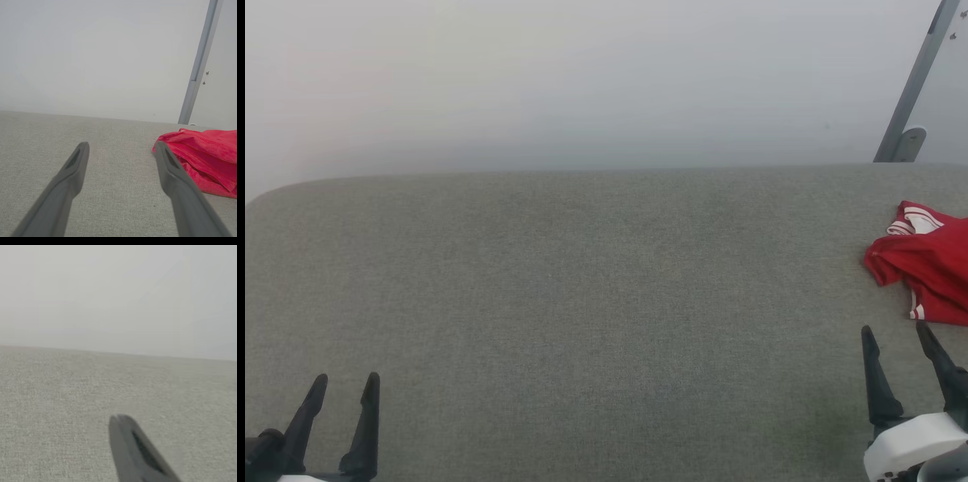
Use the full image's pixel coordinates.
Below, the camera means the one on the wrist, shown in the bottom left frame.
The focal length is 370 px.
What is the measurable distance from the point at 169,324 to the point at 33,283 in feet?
0.87

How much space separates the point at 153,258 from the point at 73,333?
18.5cm

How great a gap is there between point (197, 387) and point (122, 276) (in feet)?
0.92

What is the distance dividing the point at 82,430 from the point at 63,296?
1.176ft

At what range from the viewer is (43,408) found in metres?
0.35

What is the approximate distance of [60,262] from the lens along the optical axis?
2.005 feet

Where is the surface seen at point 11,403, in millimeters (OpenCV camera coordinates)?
(-104, 39, 350)

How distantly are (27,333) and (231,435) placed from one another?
0.40 meters

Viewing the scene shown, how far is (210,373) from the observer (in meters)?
0.50

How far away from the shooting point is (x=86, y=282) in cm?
64.1

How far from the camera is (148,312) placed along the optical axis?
702 millimetres

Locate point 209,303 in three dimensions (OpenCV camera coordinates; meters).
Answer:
(0.160, -0.110, 0.729)

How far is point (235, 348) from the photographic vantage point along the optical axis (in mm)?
795

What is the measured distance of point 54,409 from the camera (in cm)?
35.6

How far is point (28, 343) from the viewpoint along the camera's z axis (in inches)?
26.02

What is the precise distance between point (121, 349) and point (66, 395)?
0.35 m

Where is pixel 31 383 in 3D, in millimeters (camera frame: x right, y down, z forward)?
(-94, 22, 393)

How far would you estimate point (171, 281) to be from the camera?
686mm
